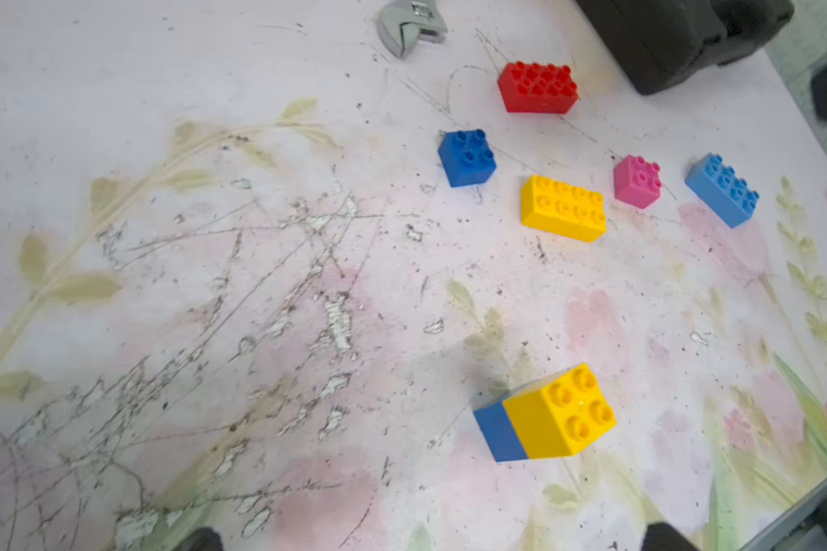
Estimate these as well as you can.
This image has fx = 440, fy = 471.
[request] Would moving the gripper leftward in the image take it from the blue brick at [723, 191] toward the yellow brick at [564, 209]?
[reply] Yes.
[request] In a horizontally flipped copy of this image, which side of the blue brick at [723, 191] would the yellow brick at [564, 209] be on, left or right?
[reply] Right.
